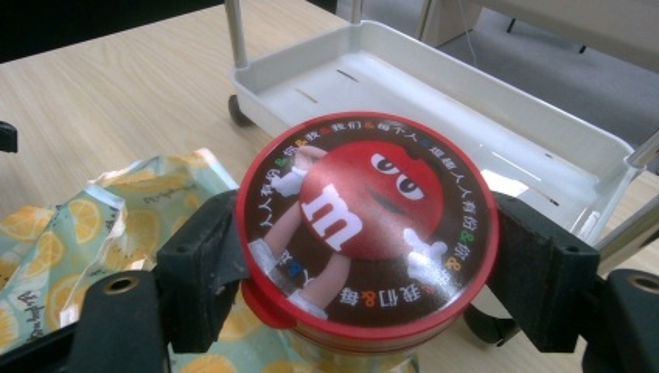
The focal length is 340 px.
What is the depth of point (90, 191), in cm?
23.7
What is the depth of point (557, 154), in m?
0.32
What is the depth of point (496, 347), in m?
0.24
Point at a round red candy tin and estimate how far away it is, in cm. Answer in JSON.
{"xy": [367, 210], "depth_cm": 8.1}
